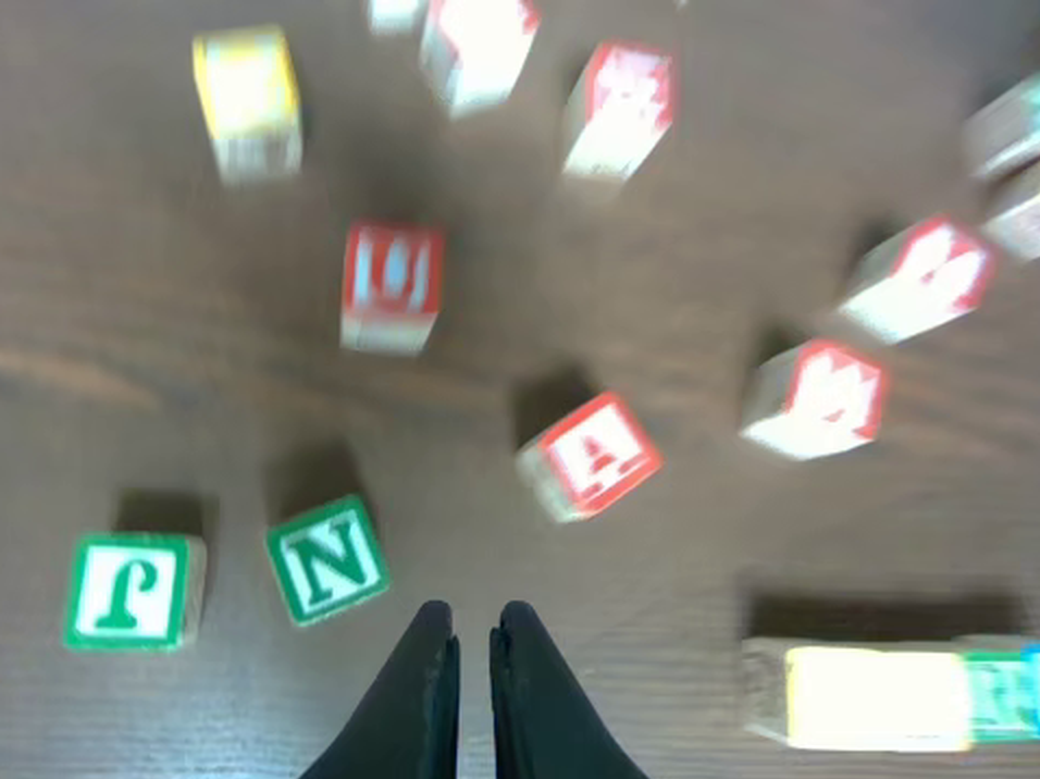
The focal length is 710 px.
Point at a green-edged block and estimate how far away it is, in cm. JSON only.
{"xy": [325, 551], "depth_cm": 20.4}
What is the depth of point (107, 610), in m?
0.190
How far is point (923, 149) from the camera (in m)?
0.324
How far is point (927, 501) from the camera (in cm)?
28.0
